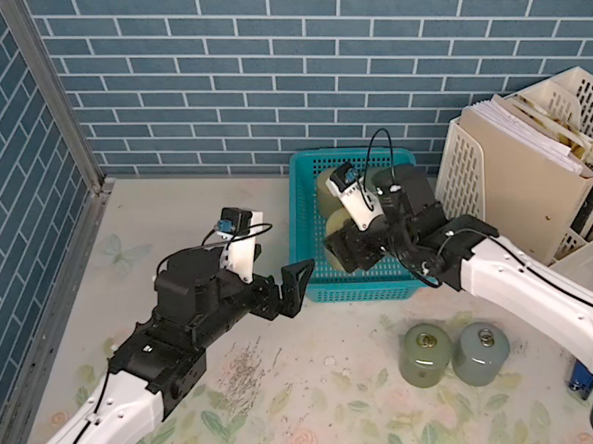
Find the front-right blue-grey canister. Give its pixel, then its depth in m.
(482, 346), 0.875 m
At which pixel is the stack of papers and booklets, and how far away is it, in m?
(531, 127), 0.886 m
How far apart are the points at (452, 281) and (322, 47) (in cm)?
59.1
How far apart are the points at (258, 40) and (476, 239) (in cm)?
62.0
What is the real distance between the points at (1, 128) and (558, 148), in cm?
93.0
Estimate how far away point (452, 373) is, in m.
0.939
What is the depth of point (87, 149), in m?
1.198
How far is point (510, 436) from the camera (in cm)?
87.2
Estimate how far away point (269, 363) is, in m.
0.950
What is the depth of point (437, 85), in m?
1.094
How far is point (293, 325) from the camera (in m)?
1.000
